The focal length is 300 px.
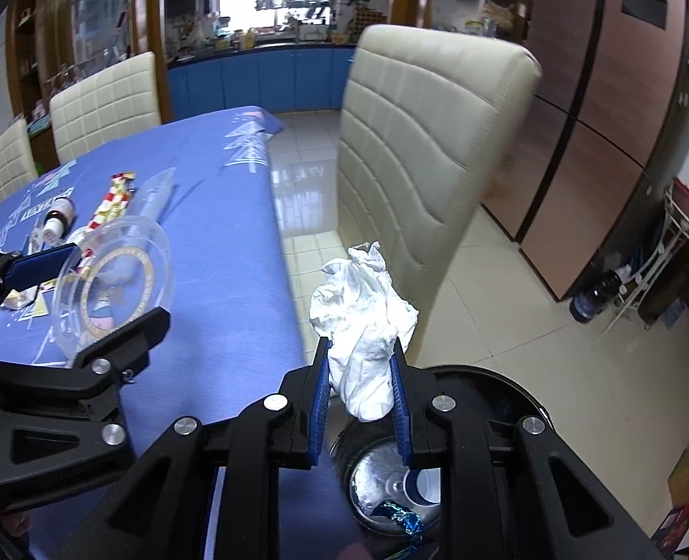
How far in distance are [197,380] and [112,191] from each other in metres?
0.296

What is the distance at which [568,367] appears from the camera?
96.6 centimetres

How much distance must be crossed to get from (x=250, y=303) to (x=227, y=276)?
0.037 metres

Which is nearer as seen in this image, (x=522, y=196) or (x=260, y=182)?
(x=260, y=182)

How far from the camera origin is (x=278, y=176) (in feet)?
6.177

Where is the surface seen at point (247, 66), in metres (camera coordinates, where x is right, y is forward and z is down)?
(-0.990, 2.248, -2.091)

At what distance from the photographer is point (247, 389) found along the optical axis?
0.176 m

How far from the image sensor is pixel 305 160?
2.048m

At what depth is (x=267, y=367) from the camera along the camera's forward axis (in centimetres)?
18.9

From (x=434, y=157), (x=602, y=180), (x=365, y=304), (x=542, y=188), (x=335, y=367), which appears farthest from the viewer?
(x=542, y=188)

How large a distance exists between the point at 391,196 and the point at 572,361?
1205 millimetres

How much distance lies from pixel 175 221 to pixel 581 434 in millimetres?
1388

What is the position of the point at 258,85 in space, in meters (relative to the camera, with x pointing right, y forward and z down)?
(-0.899, 2.438, -1.959)

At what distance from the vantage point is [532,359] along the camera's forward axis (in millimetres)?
1004

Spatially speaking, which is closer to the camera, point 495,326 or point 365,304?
point 365,304

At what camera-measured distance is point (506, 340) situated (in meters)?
1.068

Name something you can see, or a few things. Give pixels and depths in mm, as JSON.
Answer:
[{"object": "black trash bin", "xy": [527, 397], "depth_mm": 238}, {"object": "crumpled white tissue", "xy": [364, 315], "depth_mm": 134}, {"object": "white cap", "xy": [424, 486], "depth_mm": 339}, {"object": "blue foil wrapper", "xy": [400, 515], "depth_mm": 331}]

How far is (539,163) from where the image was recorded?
1.133 meters
